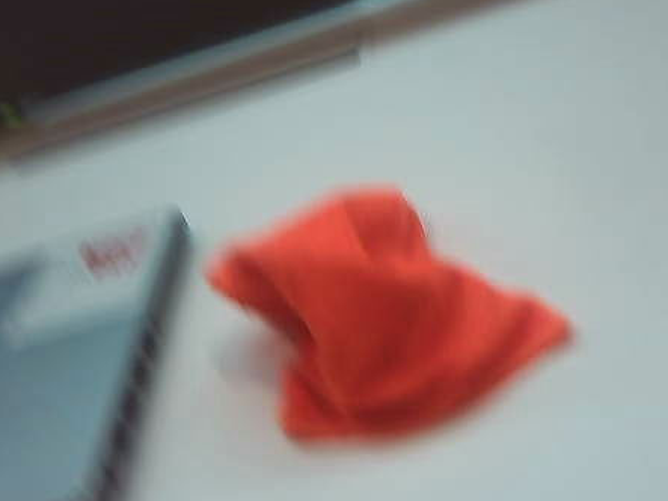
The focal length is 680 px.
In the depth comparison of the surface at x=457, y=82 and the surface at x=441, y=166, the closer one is the surface at x=441, y=166.
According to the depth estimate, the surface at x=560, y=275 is 318 mm from the camera.
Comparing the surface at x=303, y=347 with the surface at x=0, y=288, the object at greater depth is the surface at x=0, y=288.
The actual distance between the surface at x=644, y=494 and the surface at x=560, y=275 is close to 119 mm.
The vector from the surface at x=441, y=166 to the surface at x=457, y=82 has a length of 123 mm.
